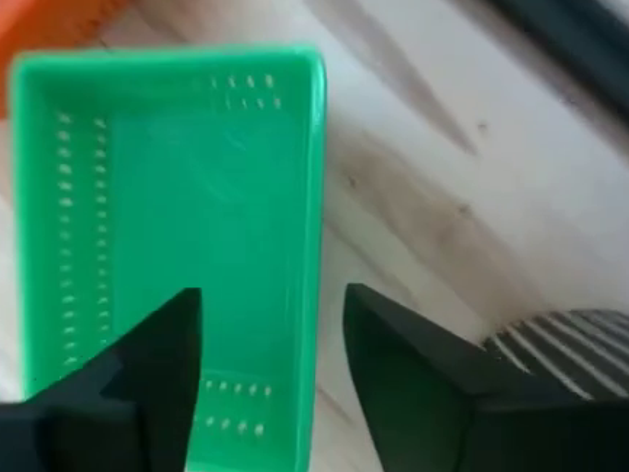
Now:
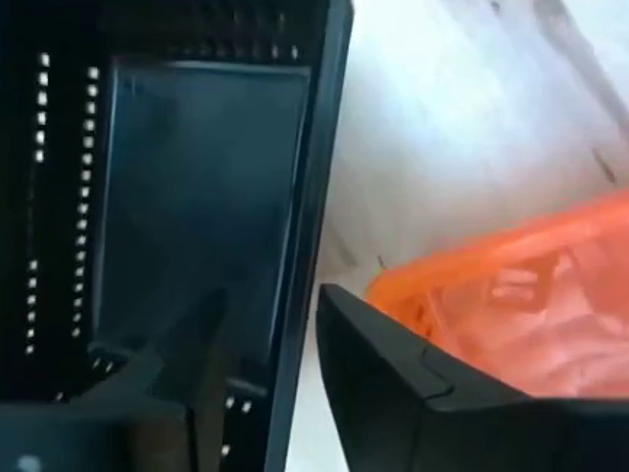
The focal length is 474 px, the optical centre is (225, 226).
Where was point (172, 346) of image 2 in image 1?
on the gripper
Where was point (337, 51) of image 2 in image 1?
moved
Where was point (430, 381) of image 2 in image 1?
on the gripper
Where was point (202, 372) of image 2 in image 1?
on the gripper
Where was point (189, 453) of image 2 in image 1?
on the gripper
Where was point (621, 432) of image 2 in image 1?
on the gripper
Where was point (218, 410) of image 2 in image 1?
on the gripper
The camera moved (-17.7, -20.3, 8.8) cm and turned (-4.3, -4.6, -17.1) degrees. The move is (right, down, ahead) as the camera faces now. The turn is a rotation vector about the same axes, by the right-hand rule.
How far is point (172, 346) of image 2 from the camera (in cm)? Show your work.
Match in image 1: it moves with the camera, so can't triangulate
Estimated depth ≈ 7.5 cm
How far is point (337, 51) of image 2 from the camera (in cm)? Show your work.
Match in image 1: it moved, so can't triangulate
Estimated depth ≈ 10.6 cm
